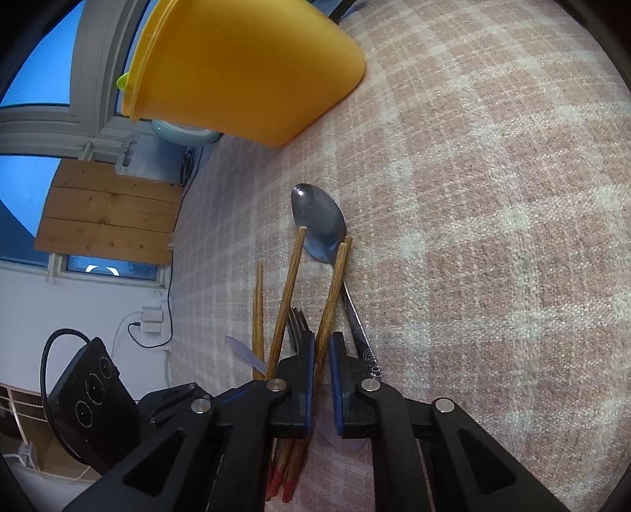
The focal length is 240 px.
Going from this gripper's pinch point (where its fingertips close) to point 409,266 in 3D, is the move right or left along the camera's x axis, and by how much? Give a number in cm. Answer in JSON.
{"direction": "right", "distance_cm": 3.9}

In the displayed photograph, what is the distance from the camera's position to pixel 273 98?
0.435 ft

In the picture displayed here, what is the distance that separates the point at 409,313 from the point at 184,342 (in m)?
0.424

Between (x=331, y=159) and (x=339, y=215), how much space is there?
46mm

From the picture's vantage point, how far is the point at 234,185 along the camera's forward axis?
0.266m

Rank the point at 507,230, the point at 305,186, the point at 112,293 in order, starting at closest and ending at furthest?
1. the point at 507,230
2. the point at 305,186
3. the point at 112,293

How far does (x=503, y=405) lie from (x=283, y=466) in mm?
152

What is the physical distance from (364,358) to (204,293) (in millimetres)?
267

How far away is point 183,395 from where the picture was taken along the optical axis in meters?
0.161

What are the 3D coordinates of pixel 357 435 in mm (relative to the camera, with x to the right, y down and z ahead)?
(13, 52, 66)

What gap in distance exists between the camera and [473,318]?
0.079 metres

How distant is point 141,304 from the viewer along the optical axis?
50.4 centimetres

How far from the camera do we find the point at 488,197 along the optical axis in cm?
7.7

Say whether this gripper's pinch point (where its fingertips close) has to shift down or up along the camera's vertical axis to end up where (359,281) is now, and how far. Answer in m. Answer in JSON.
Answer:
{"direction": "up", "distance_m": 0.033}

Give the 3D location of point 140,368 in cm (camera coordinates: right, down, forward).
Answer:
(-45.8, 24.4, 46.7)

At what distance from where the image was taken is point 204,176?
396 mm

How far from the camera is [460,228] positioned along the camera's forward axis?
0.086 meters

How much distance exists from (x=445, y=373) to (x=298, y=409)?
2.37 inches

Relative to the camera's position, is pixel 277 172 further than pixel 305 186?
Yes

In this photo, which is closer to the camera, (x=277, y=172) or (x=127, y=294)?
(x=277, y=172)

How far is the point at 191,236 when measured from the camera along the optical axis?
40.3 cm

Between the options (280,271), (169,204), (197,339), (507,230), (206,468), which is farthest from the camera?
(169,204)

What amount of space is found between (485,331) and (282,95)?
0.178 metres

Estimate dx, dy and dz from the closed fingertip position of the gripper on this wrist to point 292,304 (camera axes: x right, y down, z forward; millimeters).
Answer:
(-18, -16, 32)

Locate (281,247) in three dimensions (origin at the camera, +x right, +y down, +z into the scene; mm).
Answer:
(-27, -20, 177)

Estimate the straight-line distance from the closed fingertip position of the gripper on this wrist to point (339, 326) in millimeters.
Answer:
13

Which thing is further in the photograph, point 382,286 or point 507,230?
point 382,286
